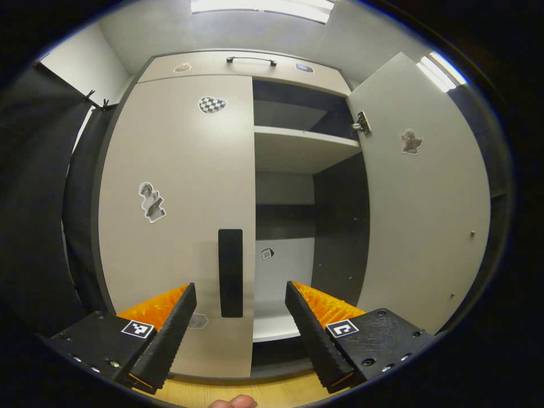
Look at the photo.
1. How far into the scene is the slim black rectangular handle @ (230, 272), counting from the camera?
19.4cm
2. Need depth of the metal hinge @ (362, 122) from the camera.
31.7cm
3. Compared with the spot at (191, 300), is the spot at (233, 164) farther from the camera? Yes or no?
yes
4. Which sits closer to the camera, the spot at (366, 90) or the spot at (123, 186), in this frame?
the spot at (123, 186)
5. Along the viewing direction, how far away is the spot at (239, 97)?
26.0cm
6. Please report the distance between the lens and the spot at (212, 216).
23.1cm
